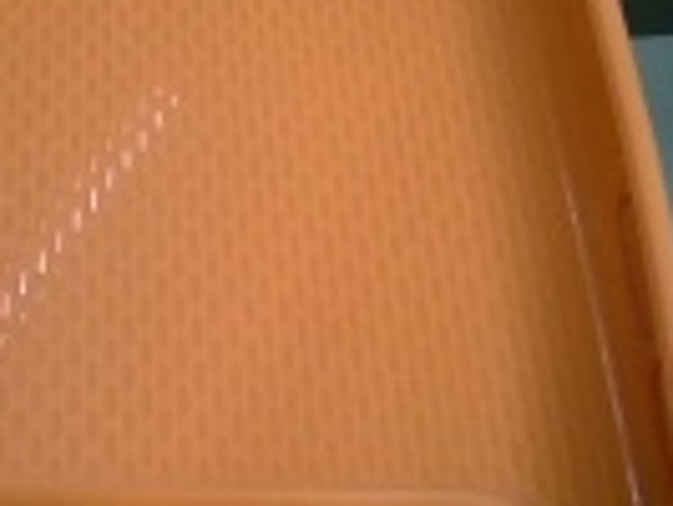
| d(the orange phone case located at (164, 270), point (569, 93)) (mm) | 39 |
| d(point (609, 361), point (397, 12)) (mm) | 38 |
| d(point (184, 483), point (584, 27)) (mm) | 54 |
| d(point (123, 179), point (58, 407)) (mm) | 22 |
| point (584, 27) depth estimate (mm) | 105 |
